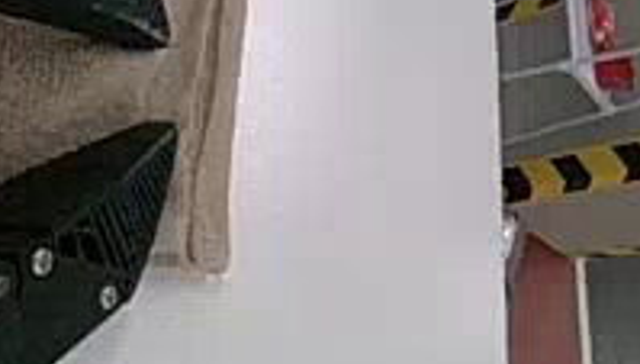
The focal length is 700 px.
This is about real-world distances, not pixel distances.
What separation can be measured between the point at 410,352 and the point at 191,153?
0.135 meters

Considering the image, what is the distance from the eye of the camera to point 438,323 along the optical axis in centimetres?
31.4

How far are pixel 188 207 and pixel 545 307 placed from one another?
2.455 m

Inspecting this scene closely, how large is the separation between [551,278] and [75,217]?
2616 mm

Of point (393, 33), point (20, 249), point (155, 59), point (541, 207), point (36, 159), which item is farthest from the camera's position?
point (541, 207)

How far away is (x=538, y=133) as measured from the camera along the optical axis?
2065mm

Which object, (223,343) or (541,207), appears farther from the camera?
(541,207)

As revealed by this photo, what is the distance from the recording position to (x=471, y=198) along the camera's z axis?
0.356 meters

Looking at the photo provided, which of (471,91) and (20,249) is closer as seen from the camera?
(20,249)

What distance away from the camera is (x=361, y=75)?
11.70 inches

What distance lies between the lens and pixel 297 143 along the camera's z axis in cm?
25.9

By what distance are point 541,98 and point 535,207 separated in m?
0.367

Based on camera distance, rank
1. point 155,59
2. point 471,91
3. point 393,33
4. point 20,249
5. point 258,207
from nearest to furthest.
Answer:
1. point 20,249
2. point 155,59
3. point 258,207
4. point 393,33
5. point 471,91

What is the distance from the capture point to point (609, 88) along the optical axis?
1.824 metres

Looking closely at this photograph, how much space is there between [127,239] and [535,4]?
2311 millimetres

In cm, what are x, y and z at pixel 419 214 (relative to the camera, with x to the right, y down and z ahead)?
(4.6, 1.4, 31.6)

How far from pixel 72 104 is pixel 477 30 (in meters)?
0.273

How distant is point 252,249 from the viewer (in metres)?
0.232

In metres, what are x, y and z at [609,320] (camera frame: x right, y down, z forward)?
(1.262, 0.605, 2.991)

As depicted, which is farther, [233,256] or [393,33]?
[393,33]

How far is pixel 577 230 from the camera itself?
7.855ft

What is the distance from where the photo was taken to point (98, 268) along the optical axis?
16.0cm

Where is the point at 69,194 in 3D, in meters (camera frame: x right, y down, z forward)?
(-0.054, 0.002, 0.162)
